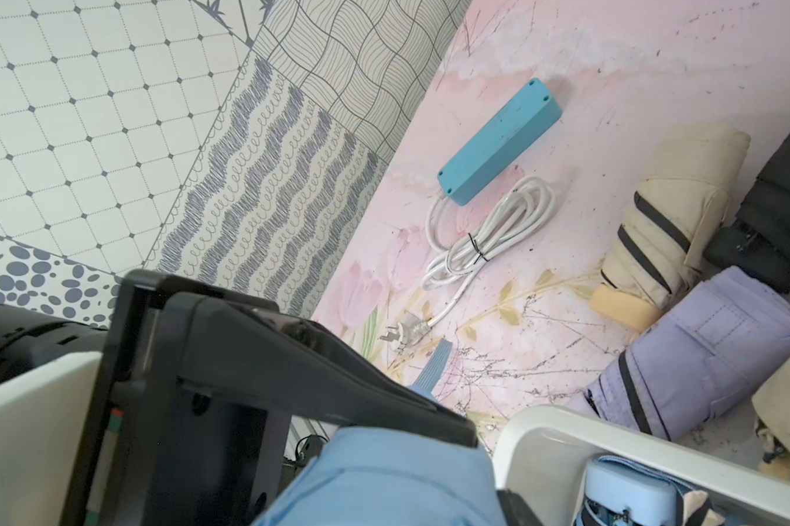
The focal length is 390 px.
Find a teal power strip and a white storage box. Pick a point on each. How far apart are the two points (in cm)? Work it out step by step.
Teal power strip: at (527, 116), depth ~ 45.7 cm
White storage box: at (543, 477), depth ~ 25.8 cm
Gap across the image ~ 30.9 cm
Depth gap = 45.7 - 25.8 = 19.9 cm
Distance = sqrt(gap across the image**2 + depth gap**2) = sqrt(30.9**2 + 19.9**2) = 36.8 cm
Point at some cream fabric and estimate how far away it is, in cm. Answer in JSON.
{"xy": [699, 155], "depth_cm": 30.2}
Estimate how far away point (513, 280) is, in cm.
43.9
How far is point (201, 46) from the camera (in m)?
0.52
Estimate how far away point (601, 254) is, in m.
0.38
